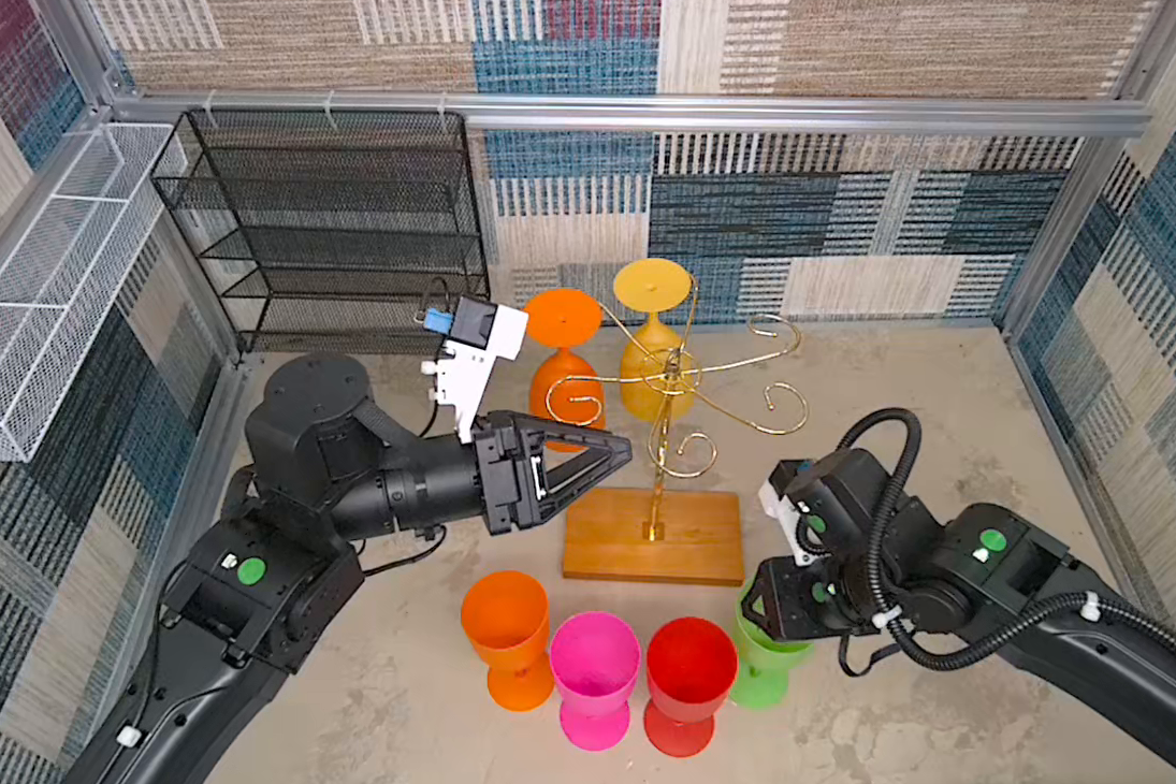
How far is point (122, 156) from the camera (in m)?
0.95
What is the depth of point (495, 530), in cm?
49.3
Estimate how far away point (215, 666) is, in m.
0.43
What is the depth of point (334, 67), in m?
0.94
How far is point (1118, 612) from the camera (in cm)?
47.1
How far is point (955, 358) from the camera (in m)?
1.21
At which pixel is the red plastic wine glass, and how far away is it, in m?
(692, 662), 0.780 m
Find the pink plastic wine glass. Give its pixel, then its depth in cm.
(596, 656), 81.6 cm
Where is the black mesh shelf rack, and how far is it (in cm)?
(276, 203), 107.7 cm
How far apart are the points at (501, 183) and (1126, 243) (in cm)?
79.4
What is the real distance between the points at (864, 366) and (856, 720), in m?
0.53
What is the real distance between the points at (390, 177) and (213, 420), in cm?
45.1
